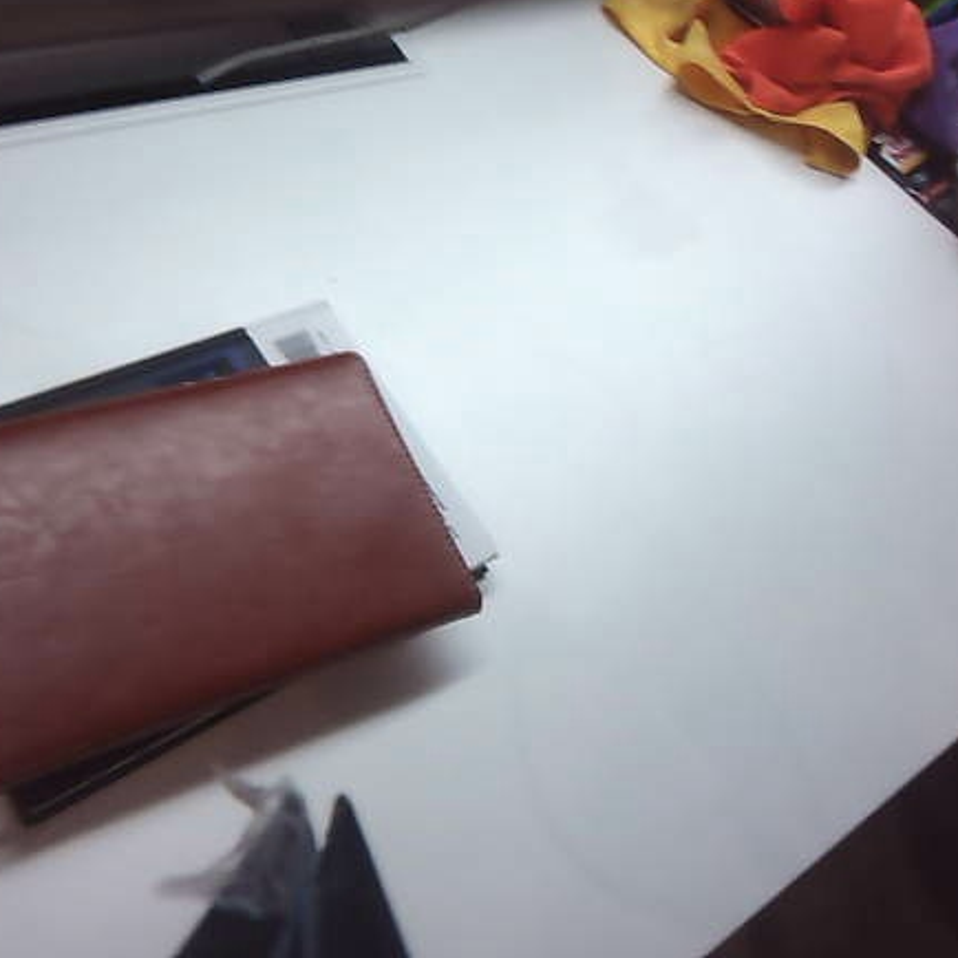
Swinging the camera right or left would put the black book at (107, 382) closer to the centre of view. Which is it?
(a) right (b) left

(b)

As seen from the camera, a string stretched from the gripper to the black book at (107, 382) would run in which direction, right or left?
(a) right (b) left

(b)

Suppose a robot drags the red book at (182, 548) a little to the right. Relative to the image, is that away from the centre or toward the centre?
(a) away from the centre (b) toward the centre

(b)

